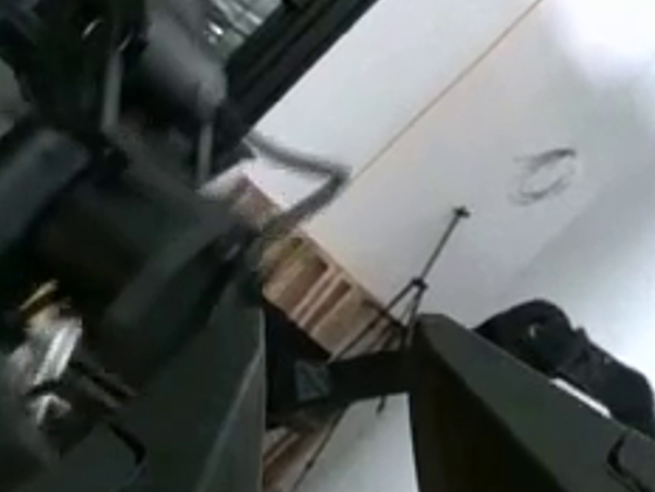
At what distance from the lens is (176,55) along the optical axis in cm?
37.6

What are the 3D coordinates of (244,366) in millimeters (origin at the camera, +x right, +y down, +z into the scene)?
(-8, 11, 88)

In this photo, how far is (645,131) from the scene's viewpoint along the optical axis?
3.744m

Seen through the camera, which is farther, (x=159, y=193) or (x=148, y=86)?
(x=148, y=86)

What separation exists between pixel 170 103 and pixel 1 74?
3.741 ft

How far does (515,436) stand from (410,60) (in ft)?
11.530

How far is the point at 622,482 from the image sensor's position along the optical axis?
6.9 cm

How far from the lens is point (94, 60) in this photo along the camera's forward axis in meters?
0.353

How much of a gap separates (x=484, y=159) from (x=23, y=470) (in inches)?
135.14

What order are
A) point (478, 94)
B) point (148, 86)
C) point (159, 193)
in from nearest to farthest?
point (159, 193), point (148, 86), point (478, 94)

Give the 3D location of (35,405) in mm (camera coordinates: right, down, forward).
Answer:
(-109, 59, 335)

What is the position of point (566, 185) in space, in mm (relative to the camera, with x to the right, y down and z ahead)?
(940, -247, 3733)

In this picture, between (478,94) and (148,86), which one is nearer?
(148,86)

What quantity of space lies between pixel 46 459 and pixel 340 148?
3253mm

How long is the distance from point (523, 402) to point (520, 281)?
12.339 feet

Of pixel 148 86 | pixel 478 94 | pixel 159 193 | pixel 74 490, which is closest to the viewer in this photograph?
pixel 74 490

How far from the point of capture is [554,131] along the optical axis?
3.670 m

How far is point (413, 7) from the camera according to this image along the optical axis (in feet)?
11.338

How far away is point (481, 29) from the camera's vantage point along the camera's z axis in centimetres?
351.9

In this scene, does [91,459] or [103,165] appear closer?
[91,459]

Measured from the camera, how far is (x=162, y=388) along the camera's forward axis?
0.082 metres

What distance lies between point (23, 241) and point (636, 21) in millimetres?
3632

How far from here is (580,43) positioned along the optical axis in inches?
141.64
